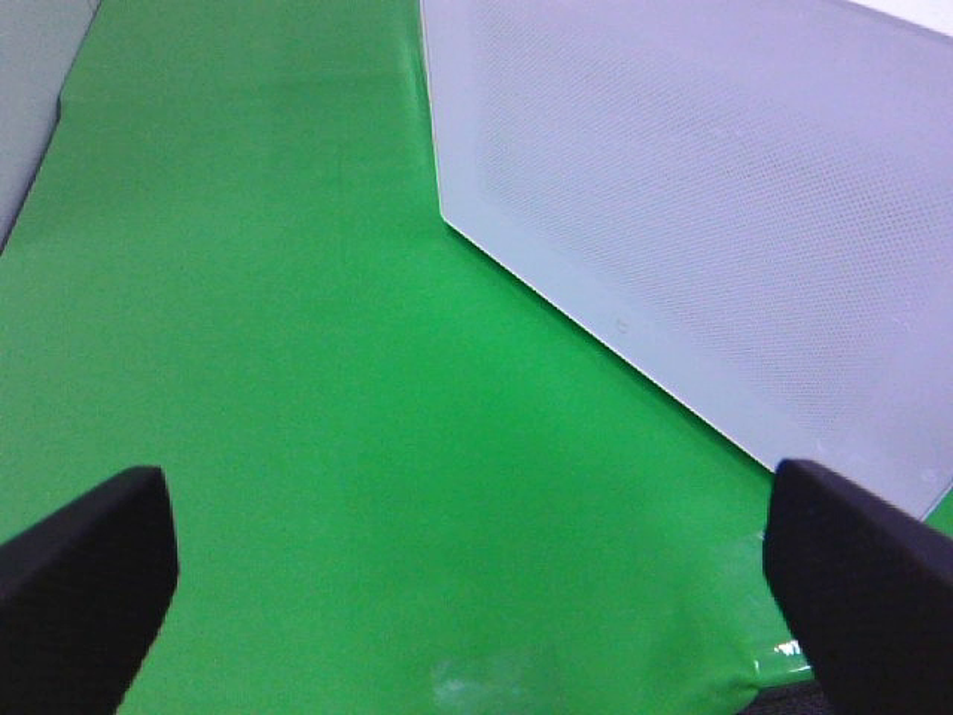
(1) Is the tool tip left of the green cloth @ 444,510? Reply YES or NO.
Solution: NO
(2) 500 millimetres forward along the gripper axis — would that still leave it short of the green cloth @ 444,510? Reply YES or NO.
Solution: NO
